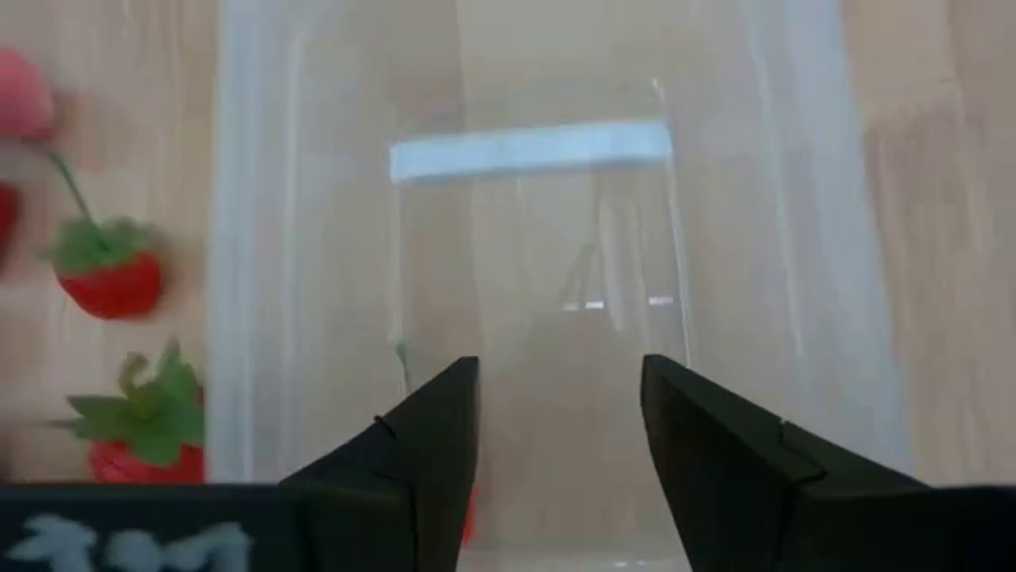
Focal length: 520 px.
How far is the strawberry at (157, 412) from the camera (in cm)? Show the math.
True span ≈ 3.1 cm
Edges: (76, 412), (202, 412)
Apparent span = 202 - 76 = 126 px
Depth = focal length × true span / apparent span = 520 × 3.1 / 126 = 12.8 cm
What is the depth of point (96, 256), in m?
0.145
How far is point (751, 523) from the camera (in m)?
0.066
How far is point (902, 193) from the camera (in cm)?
13.9
